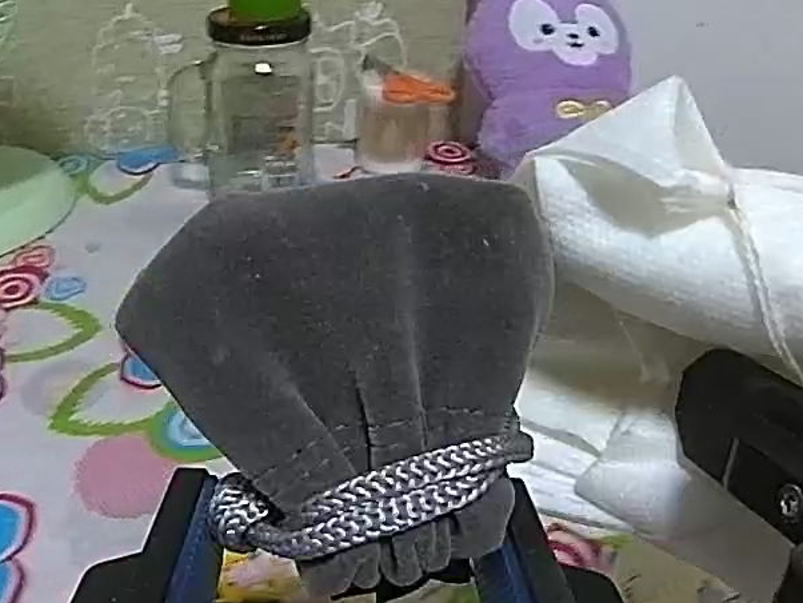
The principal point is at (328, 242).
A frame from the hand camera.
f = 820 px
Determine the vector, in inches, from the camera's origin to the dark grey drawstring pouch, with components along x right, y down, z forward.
(0.0, 0.2, 3.9)
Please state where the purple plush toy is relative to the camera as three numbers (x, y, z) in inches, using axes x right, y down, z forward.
(6.0, -7.4, 23.1)
